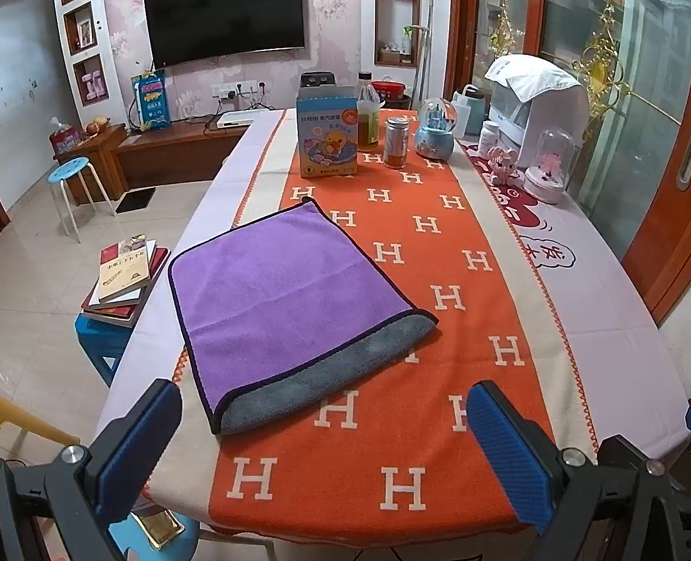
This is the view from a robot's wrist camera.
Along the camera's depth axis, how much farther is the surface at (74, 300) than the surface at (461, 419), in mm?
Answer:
1065
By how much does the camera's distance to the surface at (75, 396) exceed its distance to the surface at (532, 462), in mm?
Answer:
979
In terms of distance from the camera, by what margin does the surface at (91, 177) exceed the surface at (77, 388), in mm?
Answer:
833
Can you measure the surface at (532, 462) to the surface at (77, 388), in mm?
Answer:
1610
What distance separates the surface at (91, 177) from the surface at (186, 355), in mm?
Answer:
2396
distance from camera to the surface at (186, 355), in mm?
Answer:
392
